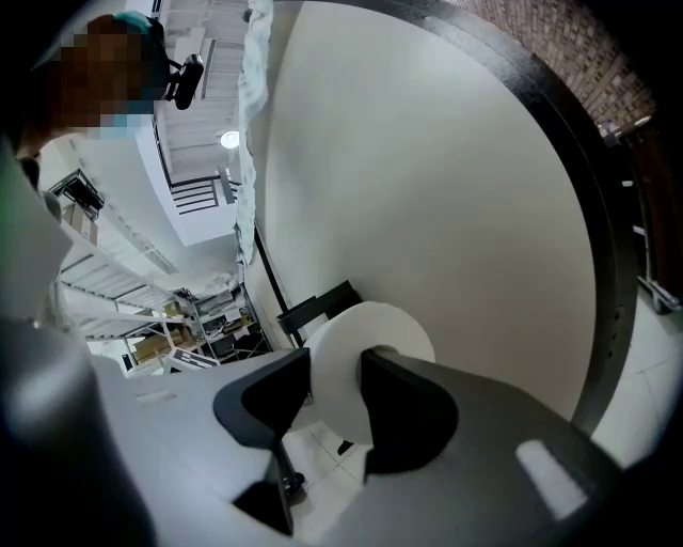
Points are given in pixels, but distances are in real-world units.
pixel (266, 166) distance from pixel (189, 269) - 130.4 inches
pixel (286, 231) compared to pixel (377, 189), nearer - Pixel (377, 189)
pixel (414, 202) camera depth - 4.2 inches
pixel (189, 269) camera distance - 94.3 inches
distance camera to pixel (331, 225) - 8.3 inches
